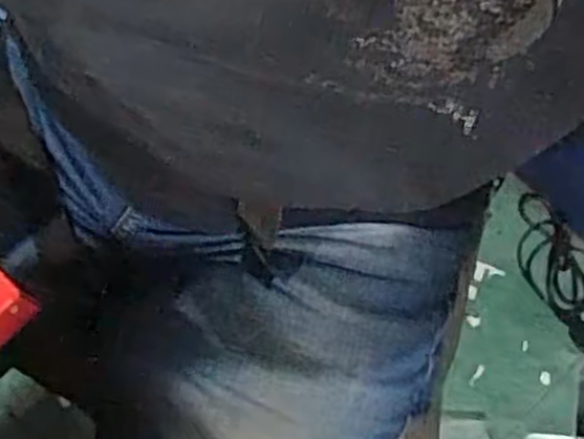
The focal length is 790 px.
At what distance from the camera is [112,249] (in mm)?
491

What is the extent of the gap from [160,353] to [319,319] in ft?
0.33

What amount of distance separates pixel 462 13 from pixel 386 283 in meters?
0.27

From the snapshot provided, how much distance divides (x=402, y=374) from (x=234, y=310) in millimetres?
117

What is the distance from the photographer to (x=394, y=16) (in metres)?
0.26

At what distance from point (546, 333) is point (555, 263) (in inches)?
4.24

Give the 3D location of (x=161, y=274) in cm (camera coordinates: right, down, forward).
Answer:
(-8.0, 3.3, 48.9)

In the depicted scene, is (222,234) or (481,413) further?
(481,413)

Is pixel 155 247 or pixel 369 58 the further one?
pixel 155 247

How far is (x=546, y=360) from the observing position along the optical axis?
1.21 m

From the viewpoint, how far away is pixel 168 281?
48.9cm

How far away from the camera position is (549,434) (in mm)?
1186

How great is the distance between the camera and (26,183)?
0.48 metres

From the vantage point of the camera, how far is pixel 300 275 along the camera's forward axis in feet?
1.57

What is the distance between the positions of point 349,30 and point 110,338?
0.30 meters

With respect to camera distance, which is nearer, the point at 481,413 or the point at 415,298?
the point at 415,298

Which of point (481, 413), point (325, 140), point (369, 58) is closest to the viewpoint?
point (369, 58)

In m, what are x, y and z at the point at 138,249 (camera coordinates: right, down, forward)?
(-0.095, 0.018, 0.491)

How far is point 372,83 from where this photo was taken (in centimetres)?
29.2

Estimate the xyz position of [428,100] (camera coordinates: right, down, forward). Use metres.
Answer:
(0.054, -0.047, 0.307)

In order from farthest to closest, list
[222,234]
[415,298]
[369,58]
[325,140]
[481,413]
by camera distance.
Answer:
[481,413], [415,298], [222,234], [325,140], [369,58]

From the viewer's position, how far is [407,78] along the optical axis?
28.3 centimetres

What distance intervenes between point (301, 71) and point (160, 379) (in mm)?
263
